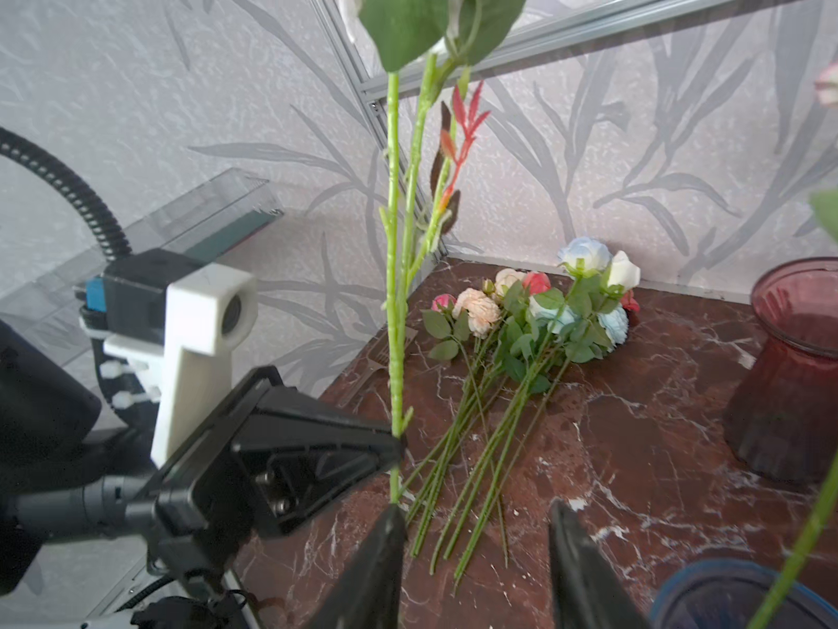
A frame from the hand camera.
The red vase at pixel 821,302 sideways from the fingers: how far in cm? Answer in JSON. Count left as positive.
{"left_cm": -29.8}
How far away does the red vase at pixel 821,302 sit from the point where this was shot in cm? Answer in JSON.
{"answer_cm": 29.7}
